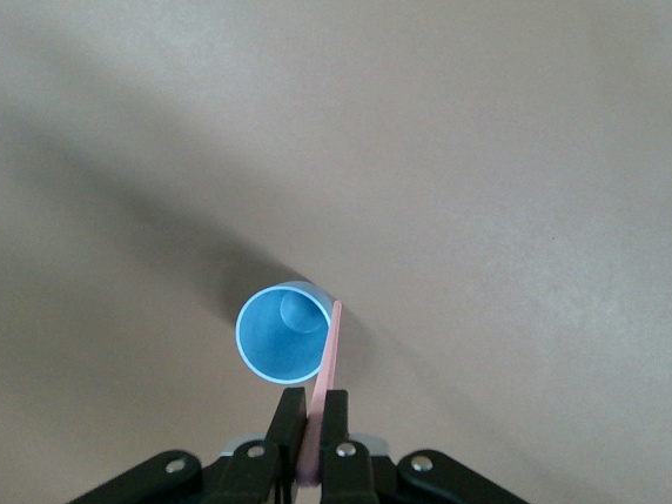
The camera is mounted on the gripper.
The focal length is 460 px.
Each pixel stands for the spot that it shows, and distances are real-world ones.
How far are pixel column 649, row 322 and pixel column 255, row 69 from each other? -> Approximately 45.0 cm.
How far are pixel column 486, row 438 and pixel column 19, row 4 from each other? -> Approximately 63.5 cm.
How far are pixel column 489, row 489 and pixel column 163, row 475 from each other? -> Approximately 7.4 cm.
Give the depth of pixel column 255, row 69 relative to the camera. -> Somewhere near 43.7 cm.
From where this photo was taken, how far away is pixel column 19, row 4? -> It's roughly 45.0 cm from the lens.
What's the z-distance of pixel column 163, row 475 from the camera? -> Around 10.6 cm.
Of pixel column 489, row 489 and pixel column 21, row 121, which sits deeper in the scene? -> Looks like pixel column 21, row 121.
